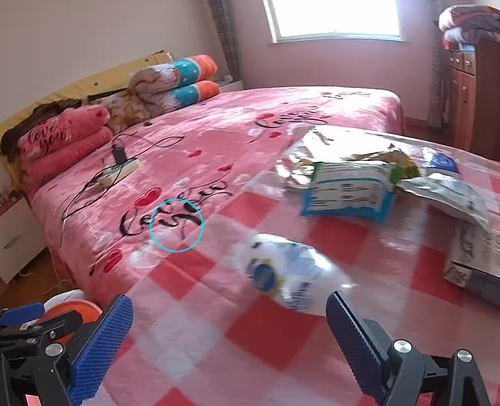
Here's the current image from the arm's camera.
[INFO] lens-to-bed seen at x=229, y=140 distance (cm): 85.2
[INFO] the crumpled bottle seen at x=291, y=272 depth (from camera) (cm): 18.4
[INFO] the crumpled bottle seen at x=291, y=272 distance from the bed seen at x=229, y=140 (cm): 72.7
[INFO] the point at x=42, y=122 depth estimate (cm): 108.6
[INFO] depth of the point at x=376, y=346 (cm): 6.8
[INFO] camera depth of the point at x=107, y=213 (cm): 60.2
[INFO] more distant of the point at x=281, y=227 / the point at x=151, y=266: point at x=151, y=266
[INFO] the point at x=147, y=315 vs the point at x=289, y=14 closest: point at x=147, y=315
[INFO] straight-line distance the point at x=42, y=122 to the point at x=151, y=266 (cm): 143.8
